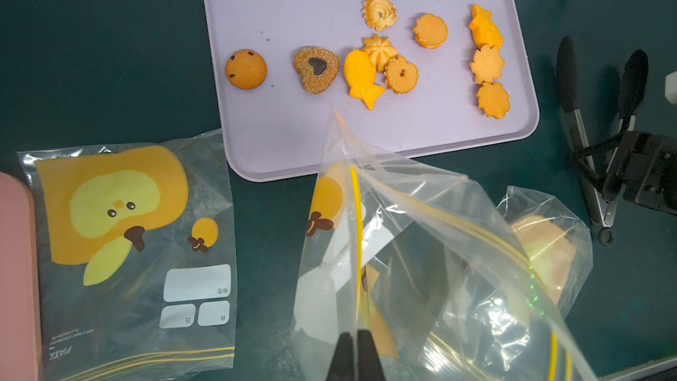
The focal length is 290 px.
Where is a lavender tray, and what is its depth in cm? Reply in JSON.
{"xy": [303, 131], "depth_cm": 31.8}
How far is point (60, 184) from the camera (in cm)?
27.1
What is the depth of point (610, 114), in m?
0.390
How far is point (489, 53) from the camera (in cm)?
35.4
